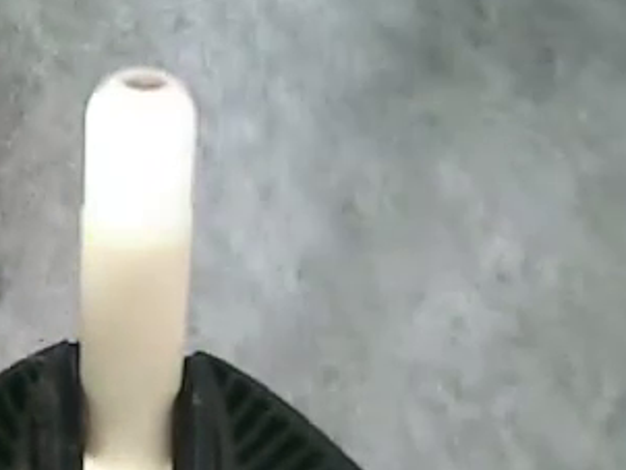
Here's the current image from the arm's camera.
Query: closest to cam between point 243,141 and point 160,332?
Result: point 160,332
Query: Find the depth of point 92,280.
Result: 11.6 centimeters
Query: Is the plain cream pen @ 137,228 nearer to the point the photo was taken from than point 247,75? (Y/N)
Result: Y
Query: Is point 577,454 at less than 39 centimeters from the camera? (Y/N)
Result: Y
Query: How far from the camera would you say point 436,3 is?
Result: 18.9 centimeters
Query: depth of point 334,112
Result: 19.4 centimeters
